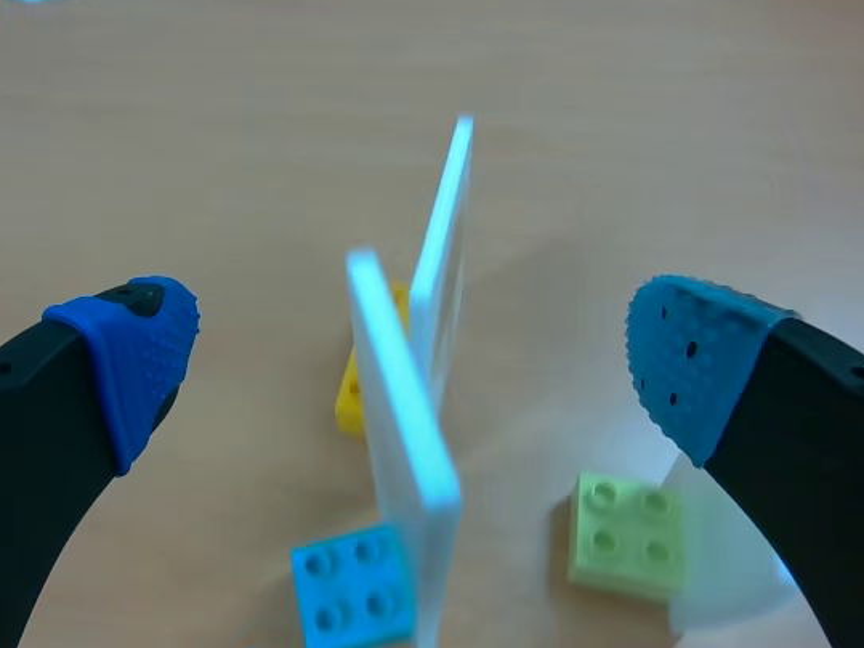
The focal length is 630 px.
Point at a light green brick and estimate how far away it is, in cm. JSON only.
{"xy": [625, 522], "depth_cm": 20.0}
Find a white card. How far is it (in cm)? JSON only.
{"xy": [433, 305], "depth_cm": 17.1}
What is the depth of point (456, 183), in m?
0.197
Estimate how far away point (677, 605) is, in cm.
19.6
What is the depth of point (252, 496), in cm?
23.5
